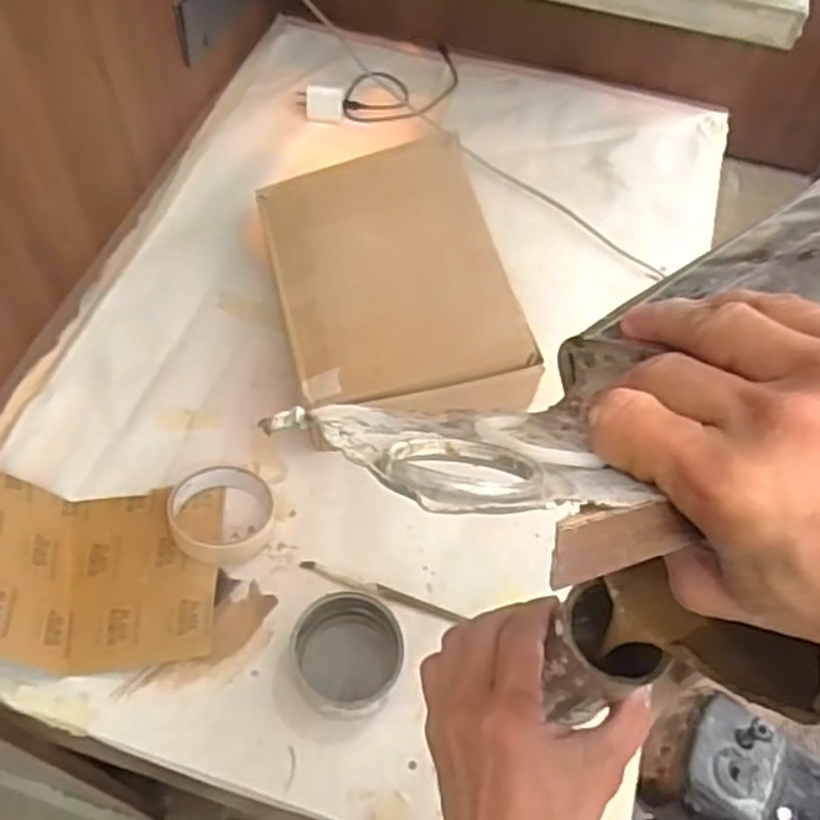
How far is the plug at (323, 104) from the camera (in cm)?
96.5
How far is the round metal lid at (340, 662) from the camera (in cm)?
60.0
